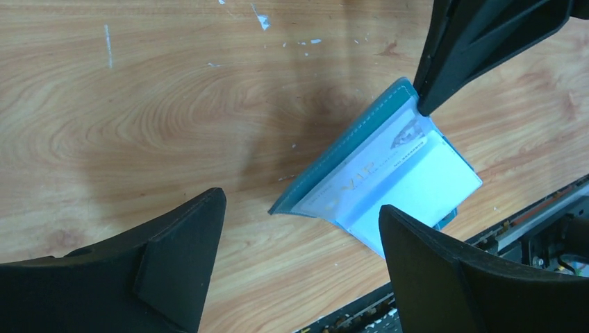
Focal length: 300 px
From where the picture was taken, the spot at pixel x=143, y=69 is about 0.167 meters away.
From where the picture was taken, the spot at pixel x=162, y=70 is about 0.172 meters away.
From where the picture was taken, the spot at pixel x=147, y=291 is about 0.085 meters away.
From where the picture was taken, the spot at pixel x=487, y=222 is about 0.345 meters away.
From where the picture was taken, the spot at pixel x=243, y=100 is about 0.196 meters away.
From where the picture was taken, the spot at pixel x=1, y=175 is about 0.141 meters away.
Along the camera's viewing axis, the spot at pixel x=517, y=125 is 0.364 meters out.
The Euclidean distance from the spot at pixel x=487, y=222 to the spot at pixel x=243, y=100 measures 0.314 meters.
